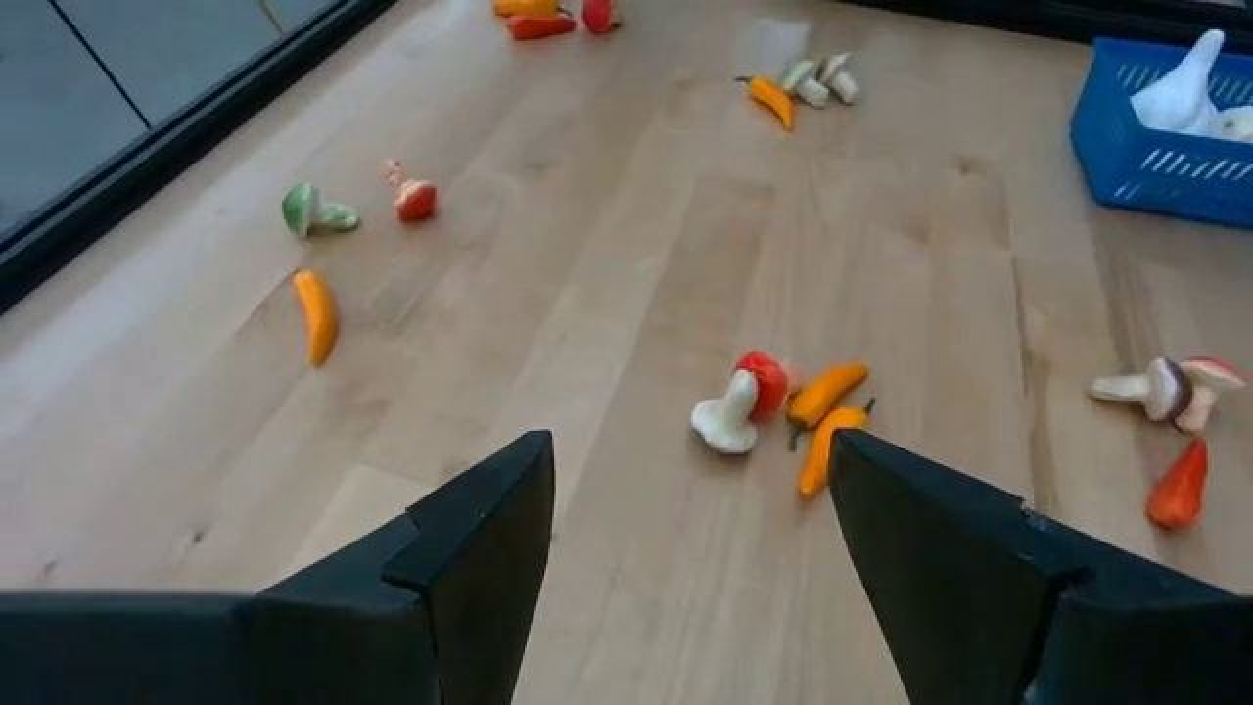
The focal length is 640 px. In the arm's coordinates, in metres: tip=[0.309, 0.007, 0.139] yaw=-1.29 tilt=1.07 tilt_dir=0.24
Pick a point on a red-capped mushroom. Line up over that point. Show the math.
Red-capped mushroom: at (1216, 378)
Going straight down, the gripper lands at: (633, 688)
Gap right in the image ≈ 0.261 m
Gap up in the image ≈ 0.121 m
Image right, in the arm's axes = (cos(yaw), sin(yaw)) = (cos(-1.29), sin(-1.29)) = (0.277, -0.961)
Image up, in the arm's axes = (-sin(yaw), cos(yaw)) = (0.961, 0.277)
Move = gap right × image right + gap up × image up = 0.261 × (0.277, -0.961) + 0.121 × (0.961, 0.277) = (0.189, -0.217) m
Target = tip + move = (0.309, 0.007) + (0.189, -0.217) = (0.498, -0.210) m
Distance to move = √(0.189² + (-0.217)²) = 0.288 m
Lined up before moving (within 0.02 m)? 0.288 ≥ 0.02, so no
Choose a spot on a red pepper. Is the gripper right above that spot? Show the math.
Red pepper: at (1171, 510)
Going straight down, the gripper lands at: (633, 688)
Gap right in the image ≈ 0.220 m
Gap up in the image ≈ 0.064 m
Image right, in the arm's axes = (cos(yaw), sin(yaw)) = (cos(-1.29), sin(-1.29)) = (0.277, -0.961)
Image up, in the arm's axes = (-sin(yaw), cos(yaw)) = (0.961, 0.277)
Move = gap right × image right + gap up × image up = 0.220 × (0.277, -0.961) + 0.064 × (0.961, 0.277) = (0.122, -0.194) m
Target = tip + move = (0.309, 0.007) + (0.122, -0.194) = (0.431, -0.187) m
Distance to move = √(0.122² + (-0.194)²) = 0.229 m
Lined up (within 0.02 m)? 0.229 ≥ 0.02, so no
